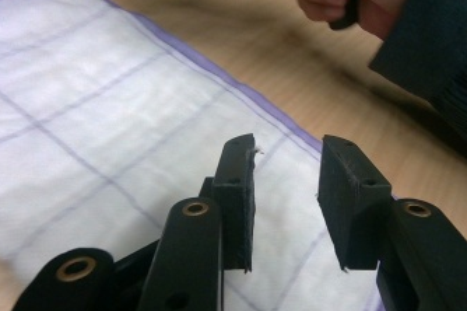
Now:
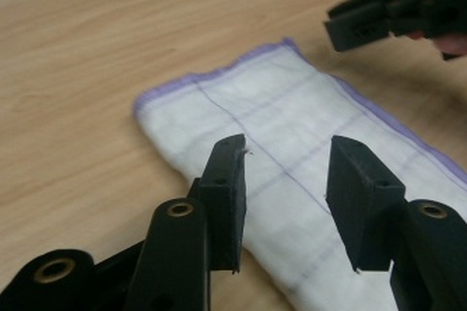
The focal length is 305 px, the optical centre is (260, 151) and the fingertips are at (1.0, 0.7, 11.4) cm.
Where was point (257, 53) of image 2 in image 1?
out of view
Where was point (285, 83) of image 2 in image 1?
[64, 22]
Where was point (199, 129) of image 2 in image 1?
out of view
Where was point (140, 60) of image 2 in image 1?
out of view
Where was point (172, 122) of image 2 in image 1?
out of view
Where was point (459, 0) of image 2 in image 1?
out of view
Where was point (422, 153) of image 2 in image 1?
[229, 90]
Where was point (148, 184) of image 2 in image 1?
out of view
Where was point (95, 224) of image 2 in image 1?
out of view
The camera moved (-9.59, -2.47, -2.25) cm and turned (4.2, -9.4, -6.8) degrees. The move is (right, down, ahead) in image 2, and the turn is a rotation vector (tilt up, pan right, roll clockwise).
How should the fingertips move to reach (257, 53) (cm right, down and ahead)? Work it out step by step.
Match in image 1: out of view, so can't triangulate
Estimated depth ≈ 23.3 cm
Right of the camera = (x − centre x) × depth / focal length = (257 − 260) × 23.3 / 305 = -0.2 cm
Down from the camera = (y − centre y) × depth / focal length = (53 − 151) × 23.3 / 305 = -7.5 cm
From the fingertips = (right, down, depth) − fingertips = (-0.2, -7.5, 23.3) − (1.0, 0.7, 11.4) = (-1.2, -8.2, 11.9) cm
Between the fingers? no
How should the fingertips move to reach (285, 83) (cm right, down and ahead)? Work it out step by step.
Match in image 1: (64, 22)
Lens distortion: small
Corrected for the turn = (64, 22) rotated by (-4.2, 9.4, 6.8) degrees = (146, 40)
Disparity in x = 146 − 285 = -139 px
Pixels from centre = 146 − 260 = -114 px
Depth = (focal length × move right − pixels from centre × move ahead) / disparity = (305 × (-9.59) − (-114) × (-2.25)) / (-139) = (-2924.95 − 256.5) / (-139) = -3181.45 / (-139) = 22.9 cm
Right of the camera = (x − centre x) × depth / focal length = (285 − 260) × 22.9 / 305 = 1.9 cm
Down from the camera = (y − centre y) × depth / focal length = (83 − 151) × 22.9 / 305 = -5.1 cm
From the fingertips = (right, down, depth) − fingertips = (1.9, -5.1, 22.9) − (1.0, 0.7, 11.4) = (0.9, -5.8, 11.5) cm
Between the fingers? no
